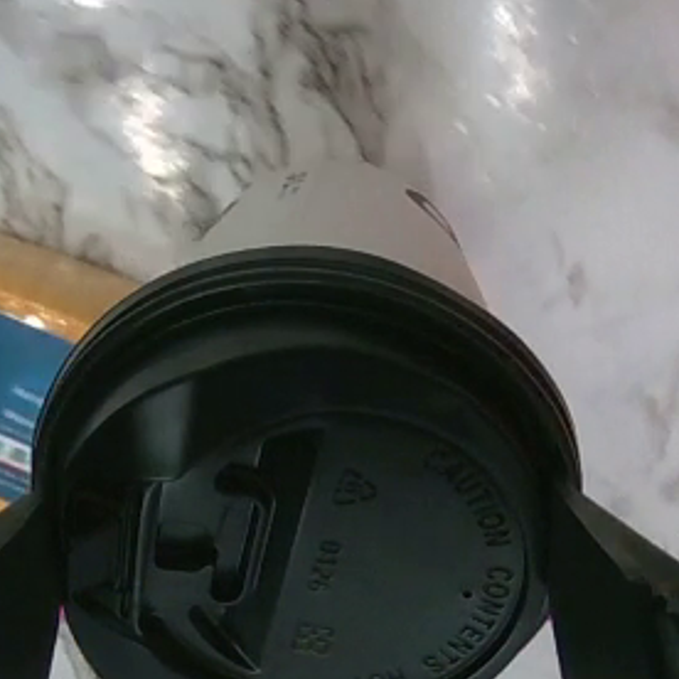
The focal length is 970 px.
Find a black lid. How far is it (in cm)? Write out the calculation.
Pixel: (298, 458)
Endpoints: (45, 495), (542, 495)
Size in pixels = 542 - 45 = 497 px
Physical size ≈ 7.2 cm
Distance = focal length × physical size / size in pixels = 970 × 7.2 / 497 = 14.1 cm
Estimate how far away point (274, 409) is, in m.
0.132
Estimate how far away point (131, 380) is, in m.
0.133
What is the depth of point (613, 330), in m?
0.286
